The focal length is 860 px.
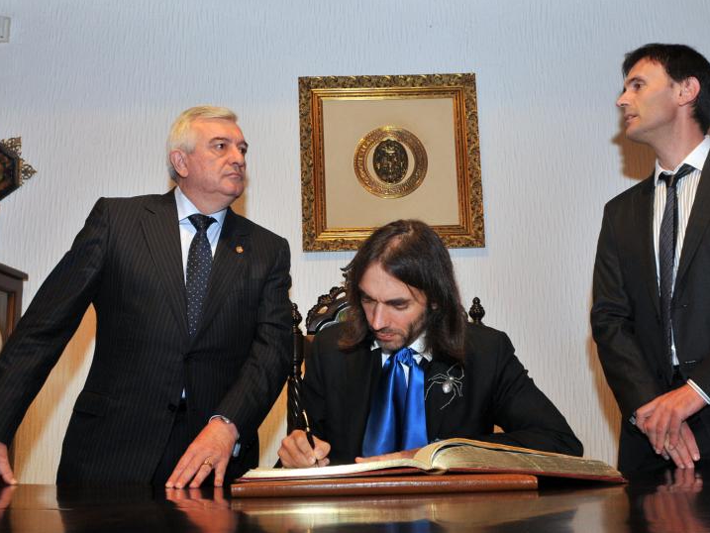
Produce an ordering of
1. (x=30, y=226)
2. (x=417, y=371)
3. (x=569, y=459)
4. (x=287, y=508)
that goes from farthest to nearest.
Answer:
(x=30, y=226) → (x=417, y=371) → (x=569, y=459) → (x=287, y=508)

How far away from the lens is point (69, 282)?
2.61 m

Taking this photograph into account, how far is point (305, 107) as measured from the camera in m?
4.13

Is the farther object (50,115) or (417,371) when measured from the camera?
(50,115)

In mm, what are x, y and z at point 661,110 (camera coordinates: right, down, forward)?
(1031, -524, 2860)

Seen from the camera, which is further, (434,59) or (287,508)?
(434,59)

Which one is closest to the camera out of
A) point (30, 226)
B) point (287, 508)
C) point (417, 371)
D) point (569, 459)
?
point (287, 508)

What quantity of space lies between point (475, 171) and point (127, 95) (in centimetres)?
173

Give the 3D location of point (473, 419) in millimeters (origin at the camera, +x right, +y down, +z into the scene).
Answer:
(329, 424, 2358)

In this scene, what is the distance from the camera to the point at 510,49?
421 cm

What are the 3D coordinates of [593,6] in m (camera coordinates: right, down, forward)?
(1.19, -1.29, 4.25)

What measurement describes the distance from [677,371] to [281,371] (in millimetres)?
1181

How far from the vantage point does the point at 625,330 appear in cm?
263

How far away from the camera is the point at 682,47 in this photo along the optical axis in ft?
9.72

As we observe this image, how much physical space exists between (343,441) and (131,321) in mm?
762

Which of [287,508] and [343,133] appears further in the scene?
[343,133]

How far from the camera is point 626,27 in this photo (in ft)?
13.8

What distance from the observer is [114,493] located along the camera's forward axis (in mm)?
1599

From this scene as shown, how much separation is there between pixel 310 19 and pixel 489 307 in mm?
1662

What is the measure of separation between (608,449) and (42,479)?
2570 millimetres

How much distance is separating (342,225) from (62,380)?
148 centimetres

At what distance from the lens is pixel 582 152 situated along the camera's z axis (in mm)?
4134

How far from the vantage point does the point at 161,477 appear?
8.13 feet
